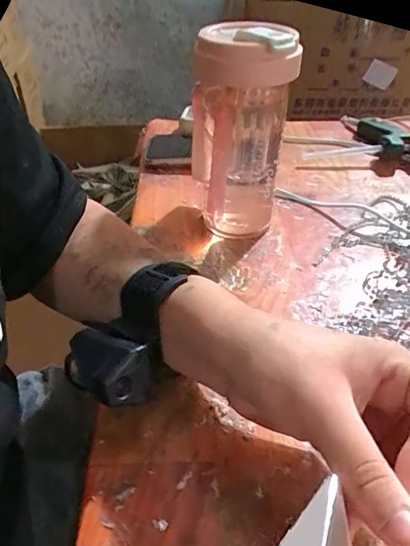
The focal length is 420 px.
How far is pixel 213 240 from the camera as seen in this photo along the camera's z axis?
16.61 inches

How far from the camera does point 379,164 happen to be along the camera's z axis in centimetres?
58.1

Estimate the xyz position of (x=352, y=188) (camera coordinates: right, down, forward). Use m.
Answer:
(0.181, -0.104, 0.517)

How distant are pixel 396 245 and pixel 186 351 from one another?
0.870ft

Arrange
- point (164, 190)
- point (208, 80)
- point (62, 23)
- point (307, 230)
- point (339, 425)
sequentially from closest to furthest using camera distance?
point (339, 425)
point (208, 80)
point (307, 230)
point (164, 190)
point (62, 23)

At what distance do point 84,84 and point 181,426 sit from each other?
214.6 cm

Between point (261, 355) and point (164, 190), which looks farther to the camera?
point (164, 190)

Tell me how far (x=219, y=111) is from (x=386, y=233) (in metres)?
0.206

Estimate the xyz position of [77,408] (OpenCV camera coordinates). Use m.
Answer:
(-0.118, 0.125, 0.389)

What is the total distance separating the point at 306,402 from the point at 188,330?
8.3 centimetres

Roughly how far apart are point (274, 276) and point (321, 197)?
0.561ft

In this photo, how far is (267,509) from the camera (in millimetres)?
227

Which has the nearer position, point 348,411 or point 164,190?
point 348,411

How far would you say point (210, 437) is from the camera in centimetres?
25.9

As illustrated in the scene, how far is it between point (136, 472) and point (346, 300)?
8.50 inches

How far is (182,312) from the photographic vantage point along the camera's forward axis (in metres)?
0.243

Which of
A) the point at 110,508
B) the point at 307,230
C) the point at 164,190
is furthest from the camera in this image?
the point at 164,190

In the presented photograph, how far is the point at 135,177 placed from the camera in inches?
56.70

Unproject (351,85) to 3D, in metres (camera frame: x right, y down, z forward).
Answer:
(0.573, -0.735, 1.646)

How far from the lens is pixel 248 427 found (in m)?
0.264

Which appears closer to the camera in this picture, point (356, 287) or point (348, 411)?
point (348, 411)

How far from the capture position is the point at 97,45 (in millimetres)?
2020

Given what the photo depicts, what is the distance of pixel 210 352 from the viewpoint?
23.2cm
